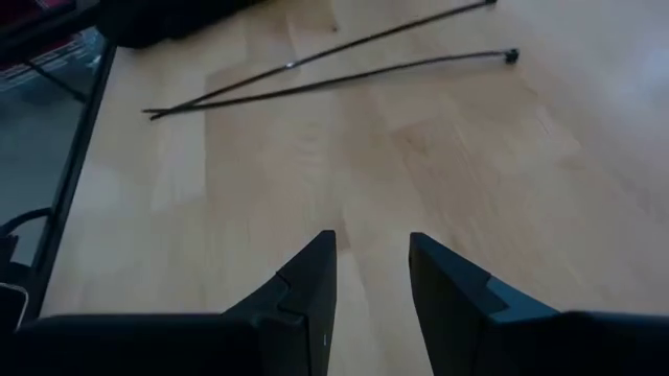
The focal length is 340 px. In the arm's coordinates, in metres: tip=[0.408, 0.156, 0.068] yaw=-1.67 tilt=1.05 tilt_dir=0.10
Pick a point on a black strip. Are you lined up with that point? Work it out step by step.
Black strip: pixel (49, 241)
Where the gripper would land if it went straight down: (406, 313)
Gap right in the picture ≈ -0.264 m
Gap up in the picture ≈ 0.076 m
Picture right, in the arm's axes = (cos(yaw), sin(yaw)) = (cos(-1.67), sin(-1.67)) = (-0.099, -0.995)
Picture up, in the arm's axes = (-sin(yaw), cos(yaw)) = (0.995, -0.099)
Move = gap right × picture right + gap up × picture up = -0.264 × (-0.099, -0.995) + 0.076 × (0.995, -0.099) = (0.102, 0.255) m
Goal = tip + move = (0.408, 0.156) + (0.102, 0.255) = (0.510, 0.411) m
Length of the move = √(0.102² + 0.255²) = 0.275 m
Lined up (within 0.02 m)? 0.275 ≥ 0.02, so no
